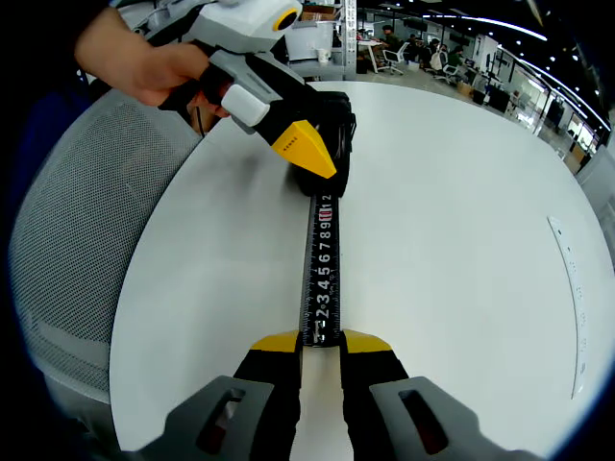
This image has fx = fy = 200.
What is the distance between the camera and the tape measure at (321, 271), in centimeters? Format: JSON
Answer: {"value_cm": 12.9}
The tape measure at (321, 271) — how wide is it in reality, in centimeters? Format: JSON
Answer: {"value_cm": 2.2}
